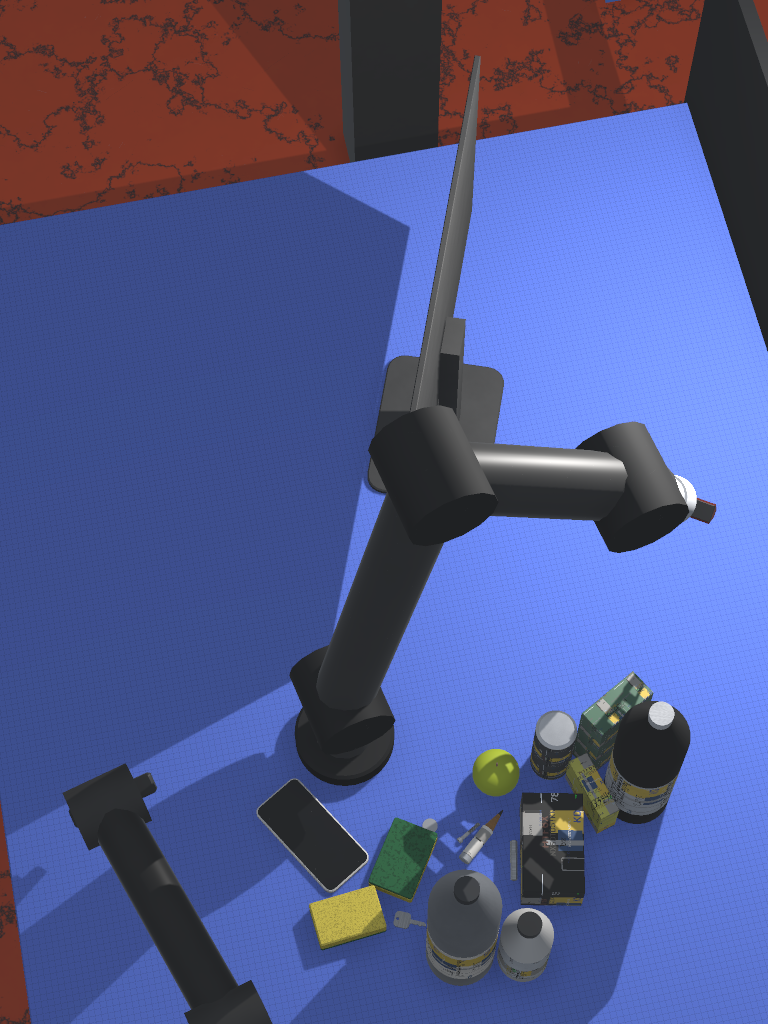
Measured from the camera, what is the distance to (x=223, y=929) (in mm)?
2758

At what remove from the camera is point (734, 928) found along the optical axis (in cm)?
275.4

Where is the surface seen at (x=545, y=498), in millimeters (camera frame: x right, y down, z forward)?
(171, -14, 2275)

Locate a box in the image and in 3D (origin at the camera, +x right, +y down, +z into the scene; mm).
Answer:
(608,719), at (283, 261, 2701)

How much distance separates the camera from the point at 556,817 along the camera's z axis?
9.017 feet

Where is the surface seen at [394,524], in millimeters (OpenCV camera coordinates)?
(11, 13, 2270)

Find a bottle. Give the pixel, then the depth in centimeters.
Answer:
(646,760), 259.6 centimeters

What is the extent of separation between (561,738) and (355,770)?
11.09 inches

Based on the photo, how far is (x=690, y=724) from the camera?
287.0cm

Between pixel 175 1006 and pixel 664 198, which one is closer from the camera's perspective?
pixel 175 1006

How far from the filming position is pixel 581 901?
9.010 ft

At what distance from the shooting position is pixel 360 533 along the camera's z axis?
2.99m

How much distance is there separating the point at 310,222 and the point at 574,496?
104.7cm

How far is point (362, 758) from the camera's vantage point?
2816 mm

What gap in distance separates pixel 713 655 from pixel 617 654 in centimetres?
13.0

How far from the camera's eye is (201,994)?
2289 millimetres

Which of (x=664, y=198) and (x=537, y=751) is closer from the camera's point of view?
(x=537, y=751)

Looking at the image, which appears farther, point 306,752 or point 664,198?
point 664,198

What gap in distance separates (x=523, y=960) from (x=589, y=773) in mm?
274
